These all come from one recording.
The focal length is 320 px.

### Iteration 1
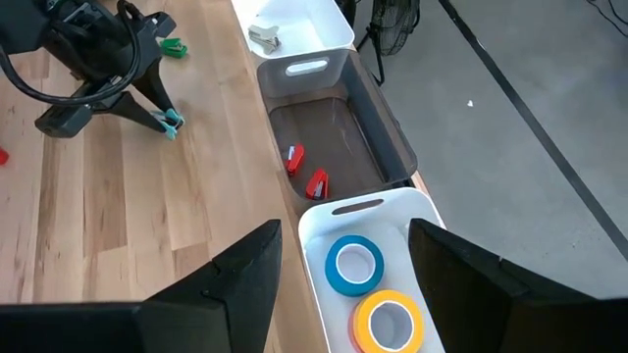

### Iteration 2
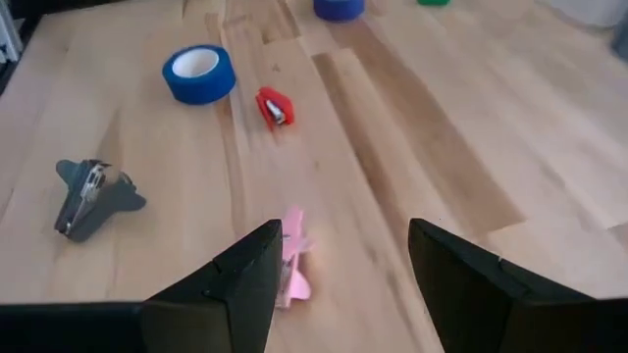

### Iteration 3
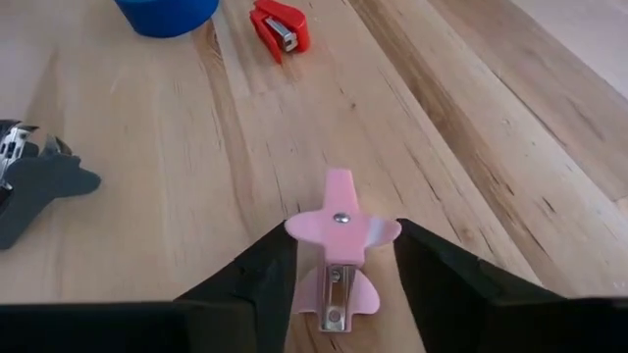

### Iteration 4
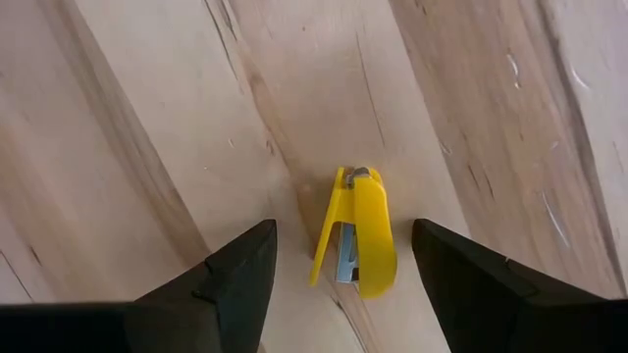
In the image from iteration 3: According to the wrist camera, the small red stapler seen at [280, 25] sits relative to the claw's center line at 3 inches up.
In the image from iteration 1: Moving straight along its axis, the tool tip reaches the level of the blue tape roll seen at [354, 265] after 8 inches.
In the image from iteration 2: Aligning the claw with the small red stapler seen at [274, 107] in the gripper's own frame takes 2 inches to the left and 1 inch up.
